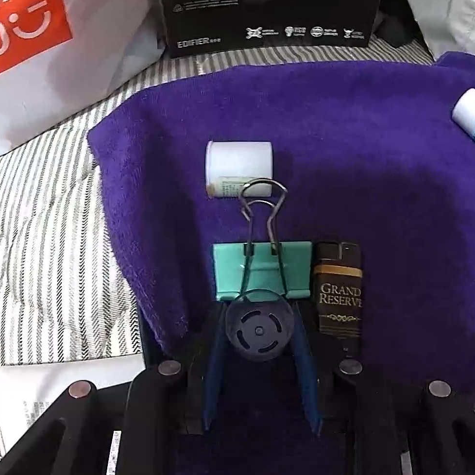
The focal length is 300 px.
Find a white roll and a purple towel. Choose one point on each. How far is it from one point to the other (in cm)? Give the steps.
White roll: at (234, 163), depth ≈ 13.7 cm
Purple towel: at (374, 163), depth ≈ 17.2 cm
Gap across the image ≈ 8.4 cm
Depth gap = 17.2 - 13.7 = 3.5 cm
Straight-line distance = √(gap across the image² + depth gap²) = √(8.4² + 3.5²) = 9.1 cm
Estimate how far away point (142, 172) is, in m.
0.132
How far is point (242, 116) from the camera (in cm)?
17.3
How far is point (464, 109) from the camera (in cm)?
17.6
